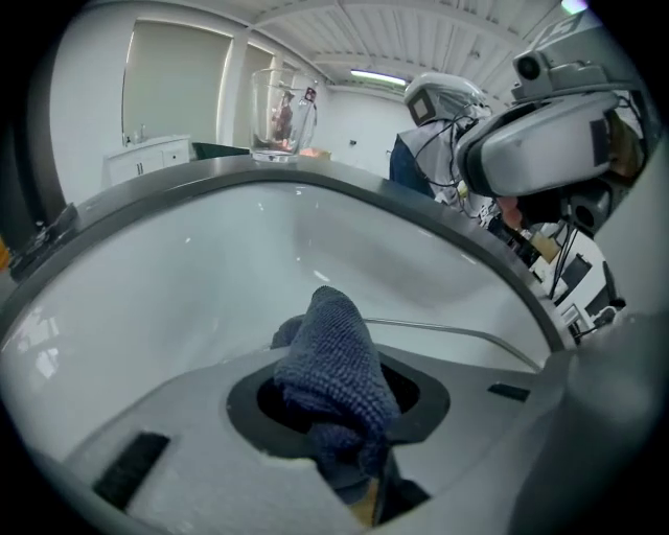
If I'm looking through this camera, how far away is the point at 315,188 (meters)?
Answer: approx. 0.151 meters
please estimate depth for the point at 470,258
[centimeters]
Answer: approx. 13.1 centimeters
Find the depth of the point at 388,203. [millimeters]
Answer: approx. 140 millimeters
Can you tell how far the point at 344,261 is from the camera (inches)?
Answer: approx. 6.7 inches
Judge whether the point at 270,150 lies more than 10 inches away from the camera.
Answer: no
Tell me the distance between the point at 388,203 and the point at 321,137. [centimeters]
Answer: approx. 528.1 centimeters
